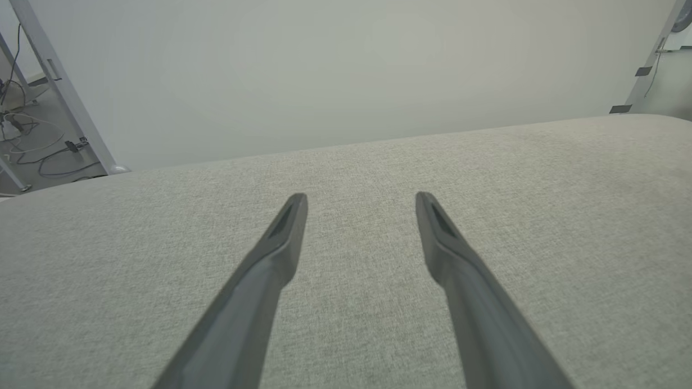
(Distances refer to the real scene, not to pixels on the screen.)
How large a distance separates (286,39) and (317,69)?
0.233 feet

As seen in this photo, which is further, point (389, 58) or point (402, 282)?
point (389, 58)

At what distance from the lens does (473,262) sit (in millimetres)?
75

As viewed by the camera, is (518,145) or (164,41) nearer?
(518,145)

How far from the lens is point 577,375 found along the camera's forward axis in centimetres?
13.3

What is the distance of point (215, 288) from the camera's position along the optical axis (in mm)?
180

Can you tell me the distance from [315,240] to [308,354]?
0.080 meters

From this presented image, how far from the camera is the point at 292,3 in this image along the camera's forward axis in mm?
426

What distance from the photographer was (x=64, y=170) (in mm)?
1070

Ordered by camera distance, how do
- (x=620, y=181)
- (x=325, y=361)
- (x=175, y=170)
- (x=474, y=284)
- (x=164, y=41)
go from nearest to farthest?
(x=474, y=284)
(x=325, y=361)
(x=620, y=181)
(x=175, y=170)
(x=164, y=41)

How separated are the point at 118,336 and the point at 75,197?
0.215m

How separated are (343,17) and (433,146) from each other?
0.944 ft

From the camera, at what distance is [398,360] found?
143 millimetres

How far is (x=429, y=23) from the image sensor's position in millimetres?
470

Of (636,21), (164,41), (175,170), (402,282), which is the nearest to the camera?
(402,282)

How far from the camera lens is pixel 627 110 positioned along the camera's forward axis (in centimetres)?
65.3

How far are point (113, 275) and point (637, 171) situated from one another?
0.489 meters

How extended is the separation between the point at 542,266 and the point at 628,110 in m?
0.801

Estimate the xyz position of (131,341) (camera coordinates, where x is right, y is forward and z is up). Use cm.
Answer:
(-12.3, 15.5, -8.4)

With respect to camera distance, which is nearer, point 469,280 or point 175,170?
point 469,280

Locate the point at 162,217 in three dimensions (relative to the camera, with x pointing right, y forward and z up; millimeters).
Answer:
(-162, 240, -20)

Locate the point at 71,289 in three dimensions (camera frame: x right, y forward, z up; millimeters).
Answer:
(-190, 184, -66)

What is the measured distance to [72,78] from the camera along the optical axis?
1.473ft
